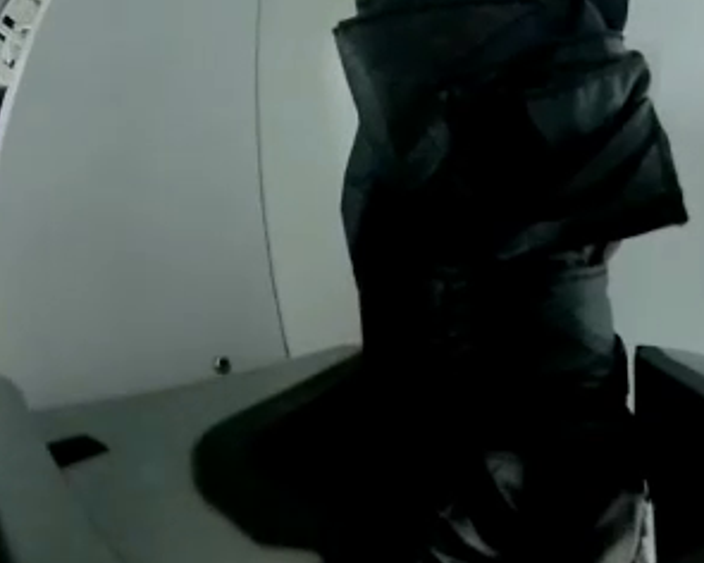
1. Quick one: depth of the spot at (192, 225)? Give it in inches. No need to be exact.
Roughly 6 in from the viewpoint.
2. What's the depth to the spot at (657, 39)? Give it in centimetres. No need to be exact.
9 cm or so.
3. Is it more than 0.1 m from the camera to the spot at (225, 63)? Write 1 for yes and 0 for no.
1
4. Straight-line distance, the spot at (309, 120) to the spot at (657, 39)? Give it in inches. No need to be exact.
Close to 7 in.
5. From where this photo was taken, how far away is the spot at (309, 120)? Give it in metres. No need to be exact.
The depth is 0.18 m.
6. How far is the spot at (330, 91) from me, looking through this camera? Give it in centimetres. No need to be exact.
Close to 17 cm.
